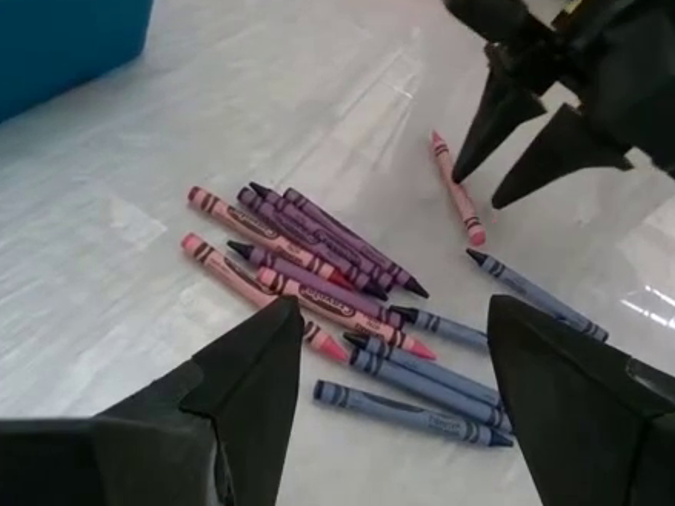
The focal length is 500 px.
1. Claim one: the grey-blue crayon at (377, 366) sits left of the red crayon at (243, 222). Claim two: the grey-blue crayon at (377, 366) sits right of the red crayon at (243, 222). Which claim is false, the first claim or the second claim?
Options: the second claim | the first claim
the first claim
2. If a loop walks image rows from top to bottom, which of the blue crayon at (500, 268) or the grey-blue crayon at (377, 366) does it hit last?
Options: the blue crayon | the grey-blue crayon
the grey-blue crayon
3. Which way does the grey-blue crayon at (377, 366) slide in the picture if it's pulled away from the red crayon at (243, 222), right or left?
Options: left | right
right
